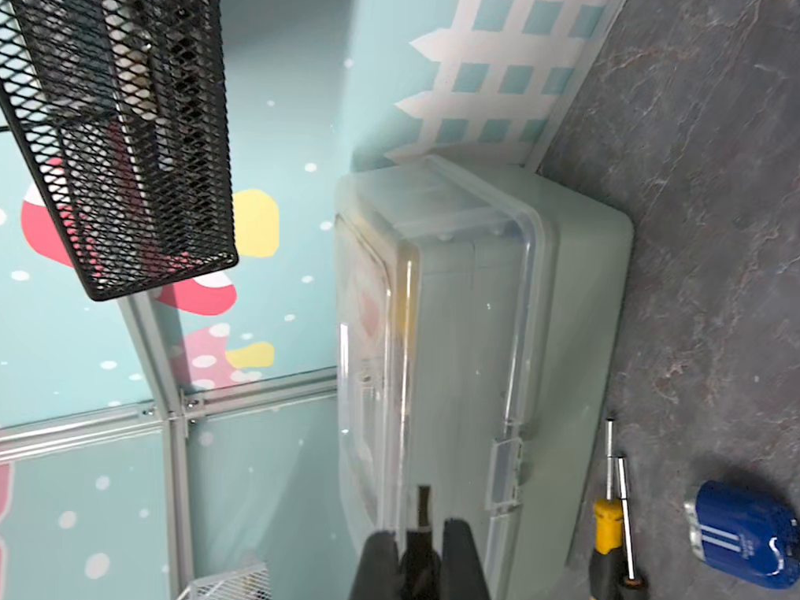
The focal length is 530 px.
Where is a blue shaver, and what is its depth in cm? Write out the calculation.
Location: (747, 531)
Edge pixels: (731, 575), (758, 494)
Span in pixels = √((758 − 731)² + (575 − 494)²) = 85 px
True span ≈ 5.5 cm
Depth = focal length × true span ÷ span in pixels = 530 × 5.5 ÷ 85 = 34.3 cm
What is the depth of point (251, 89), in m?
0.449
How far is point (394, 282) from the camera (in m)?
0.384
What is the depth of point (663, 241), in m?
0.423
